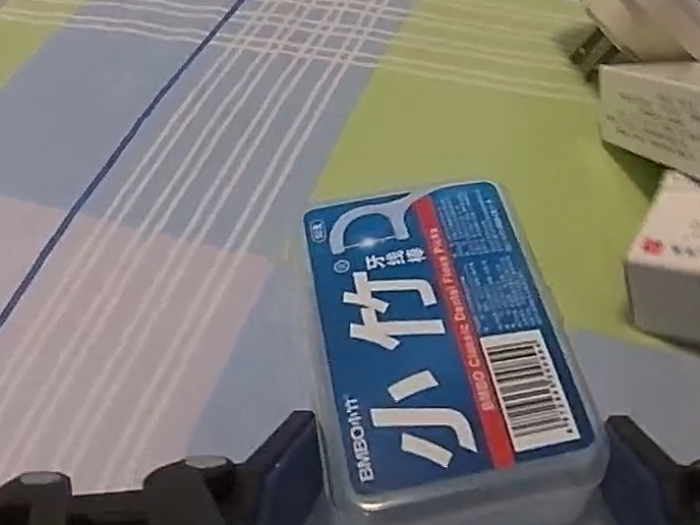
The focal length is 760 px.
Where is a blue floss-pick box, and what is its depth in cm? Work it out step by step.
Location: (450, 351)
Endpoints: (319, 394), (568, 345)
Size in the image = √((568 − 319)² + (394 − 345)²) = 254 px
True size ≈ 4.9 cm
Depth = focal length × true size ÷ size in the image = 760 × 4.9 ÷ 254 = 14.7 cm
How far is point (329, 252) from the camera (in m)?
0.16
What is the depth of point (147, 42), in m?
0.28
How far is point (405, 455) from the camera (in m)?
0.13
